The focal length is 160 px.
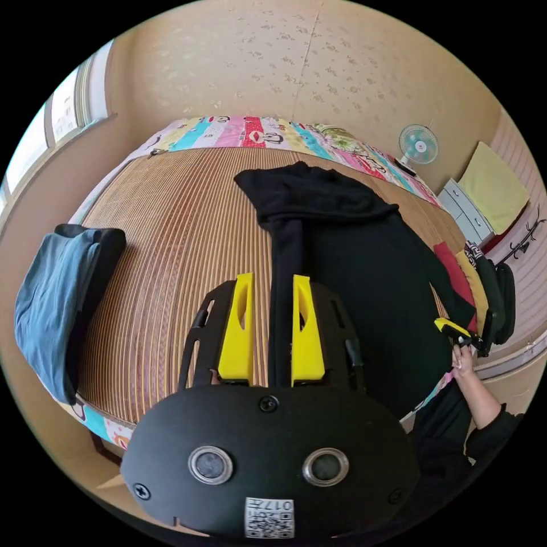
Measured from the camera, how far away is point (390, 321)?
24.6 centimetres

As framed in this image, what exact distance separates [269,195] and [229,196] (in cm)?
9.6

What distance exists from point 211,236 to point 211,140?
0.62 m

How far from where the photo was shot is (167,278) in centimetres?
23.3

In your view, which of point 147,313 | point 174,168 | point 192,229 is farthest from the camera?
point 174,168

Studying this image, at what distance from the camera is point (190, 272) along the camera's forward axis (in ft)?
0.80

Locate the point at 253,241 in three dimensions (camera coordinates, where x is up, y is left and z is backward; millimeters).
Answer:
(70, 42, -293)

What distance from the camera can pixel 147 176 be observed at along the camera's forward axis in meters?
0.35

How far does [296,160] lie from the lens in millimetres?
493

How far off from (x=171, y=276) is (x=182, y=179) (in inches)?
12.40

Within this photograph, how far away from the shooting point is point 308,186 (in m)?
0.38

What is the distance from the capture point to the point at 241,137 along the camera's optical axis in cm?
57.4

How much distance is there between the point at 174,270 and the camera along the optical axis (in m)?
0.24

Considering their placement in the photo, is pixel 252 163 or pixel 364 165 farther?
pixel 364 165

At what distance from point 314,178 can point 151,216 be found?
0.44 metres

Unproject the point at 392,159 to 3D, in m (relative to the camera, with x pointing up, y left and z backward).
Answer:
(1.060, -1.037, -0.960)

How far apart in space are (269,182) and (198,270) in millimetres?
279

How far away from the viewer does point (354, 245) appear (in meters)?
0.31

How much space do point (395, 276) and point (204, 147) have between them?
2.514ft

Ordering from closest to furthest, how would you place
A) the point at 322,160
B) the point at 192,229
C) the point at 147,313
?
1. the point at 147,313
2. the point at 192,229
3. the point at 322,160

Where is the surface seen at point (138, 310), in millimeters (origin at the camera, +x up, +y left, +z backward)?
(-51, 222, -200)

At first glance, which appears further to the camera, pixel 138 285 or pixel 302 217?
pixel 302 217

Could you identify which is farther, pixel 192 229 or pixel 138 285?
pixel 192 229
